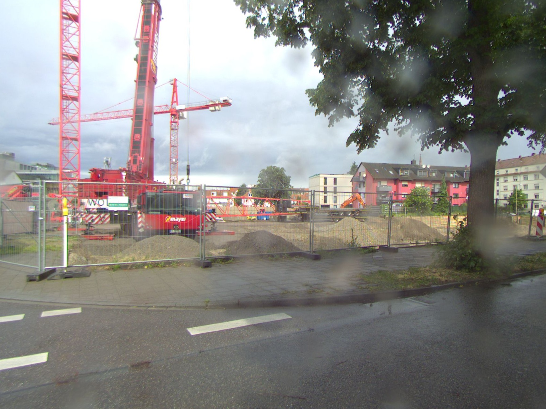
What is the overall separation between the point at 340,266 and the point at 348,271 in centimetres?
53

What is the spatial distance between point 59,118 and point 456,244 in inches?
1646

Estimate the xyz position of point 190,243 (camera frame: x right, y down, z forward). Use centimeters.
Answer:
(-347, 159, 1404)

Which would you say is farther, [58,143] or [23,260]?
[58,143]

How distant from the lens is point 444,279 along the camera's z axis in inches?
293

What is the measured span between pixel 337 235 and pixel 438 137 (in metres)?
18.6

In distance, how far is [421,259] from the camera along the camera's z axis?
9.34m

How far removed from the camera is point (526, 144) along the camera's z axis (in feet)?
61.2

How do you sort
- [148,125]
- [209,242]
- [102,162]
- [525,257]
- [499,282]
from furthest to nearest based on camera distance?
[148,125] → [102,162] → [209,242] → [525,257] → [499,282]

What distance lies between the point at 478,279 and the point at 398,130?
438cm

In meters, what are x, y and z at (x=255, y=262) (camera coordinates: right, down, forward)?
(-0.47, 1.50, 9.02)

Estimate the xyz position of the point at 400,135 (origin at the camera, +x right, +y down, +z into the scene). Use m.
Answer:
(3.86, -2.02, 10.26)

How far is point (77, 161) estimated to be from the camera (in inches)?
1510

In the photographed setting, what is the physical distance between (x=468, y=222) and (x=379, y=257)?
2.65 m

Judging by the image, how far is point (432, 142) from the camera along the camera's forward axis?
9.11m

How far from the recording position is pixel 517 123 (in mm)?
8362

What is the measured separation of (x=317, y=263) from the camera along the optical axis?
29.3 ft

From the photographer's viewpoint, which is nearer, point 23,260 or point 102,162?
point 23,260

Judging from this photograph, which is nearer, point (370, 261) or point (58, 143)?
point (370, 261)

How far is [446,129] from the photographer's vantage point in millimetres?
8764

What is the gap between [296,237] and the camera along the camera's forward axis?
88.8 feet

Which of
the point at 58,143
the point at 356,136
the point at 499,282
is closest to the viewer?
the point at 499,282

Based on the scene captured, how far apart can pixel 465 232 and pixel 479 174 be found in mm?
1445
